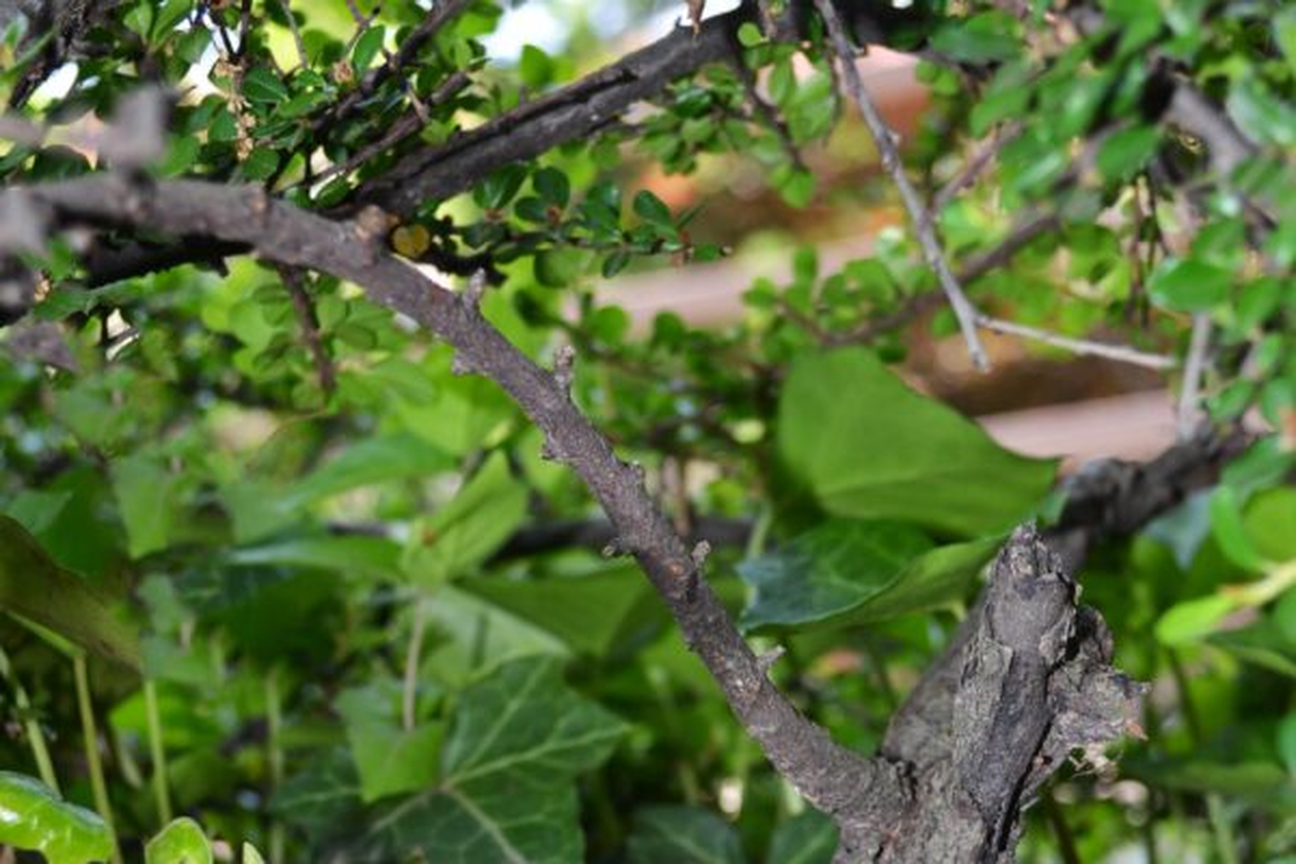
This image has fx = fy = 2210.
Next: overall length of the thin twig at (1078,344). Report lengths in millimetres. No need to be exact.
45 mm
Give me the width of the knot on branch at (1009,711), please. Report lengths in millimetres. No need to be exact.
34 mm
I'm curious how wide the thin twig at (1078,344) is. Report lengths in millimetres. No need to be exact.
3 mm
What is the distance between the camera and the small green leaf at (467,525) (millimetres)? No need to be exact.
651 mm
